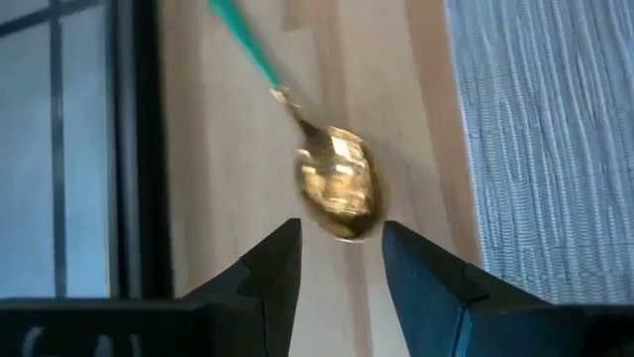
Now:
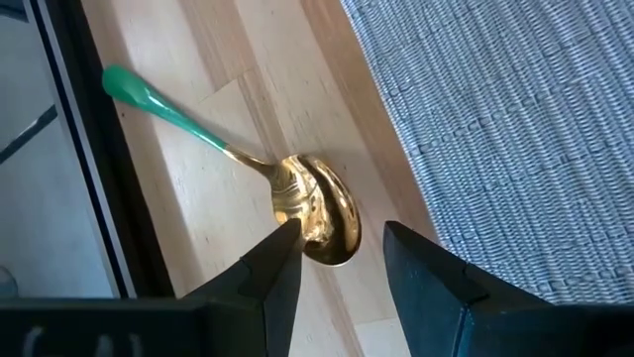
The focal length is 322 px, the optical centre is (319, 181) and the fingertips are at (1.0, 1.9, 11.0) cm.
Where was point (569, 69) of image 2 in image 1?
[627, 98]
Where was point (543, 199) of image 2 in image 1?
[578, 200]
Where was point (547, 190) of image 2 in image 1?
[583, 193]
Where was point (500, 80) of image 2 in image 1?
[567, 93]
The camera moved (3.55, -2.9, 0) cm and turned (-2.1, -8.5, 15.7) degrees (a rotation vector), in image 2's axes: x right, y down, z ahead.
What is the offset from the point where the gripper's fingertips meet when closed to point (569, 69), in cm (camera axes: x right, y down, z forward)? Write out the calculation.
Match in image 1: (627, 98)
Lens distortion: small
With the camera's turn undone = (627, 98) rotated by (2.1, 8.5, -15.7) degrees = (695, -33)
Shift in x = 695 - 569 = 126 px
Pixels from centre = 695 - 319 = 376 px
Depth = (focal length * move right - pixels from centre * move ahead) / shift = (322 * 3.55 - 376 * 0) / 126 = (1143.1 - 0) / 126 = 1143.1 / 126 = 9.1 cm
Right of the camera = (x - centre x) * depth / focal length = (569 - 319) * 9.1 / 322 = 7.1 cm
Down from the camera = (y - centre y) * depth / focal length = (69 - 181) * 9.1 / 322 = -3.2 cm
Offset = (right, down, depth) - fingertips = (7.1, -3.2, 9.1) - (1.0, 1.9, 11.0) = (6.1, -5.1, -1.9) cm
Would the fingertips close on that exact spot? no
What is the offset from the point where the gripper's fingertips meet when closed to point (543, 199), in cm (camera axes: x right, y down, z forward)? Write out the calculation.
Match in image 1: (578, 200)
Lens distortion: small
With the camera's turn undone = (578, 200) rotated by (2.1, 8.5, -15.7) degrees = (661, 102)
Shift in x = 661 - 543 = 118 px
Pixels from centre = 661 - 319 = 342 px
Depth = (focal length * move right - pixels from centre * move ahead) / shift = (322 * 3.55 - 342 * 0) / 118 = (1143.1 - 0) / 118 = 1143.1 / 118 = 9.7 cm
Right of the camera = (x - centre x) * depth / focal length = (543 - 319) * 9.7 / 322 = 6.7 cm
Down from the camera = (y - centre y) * depth / focal length = (199 - 181) * 9.7 / 322 = 0.5 cm
Offset = (right, down, depth) - fingertips = (6.7, 0.5, 9.7) - (1.0, 1.9, 11.0) = (5.7, -1.4, -1.3) cm
Would the fingertips close on that exact spot? no
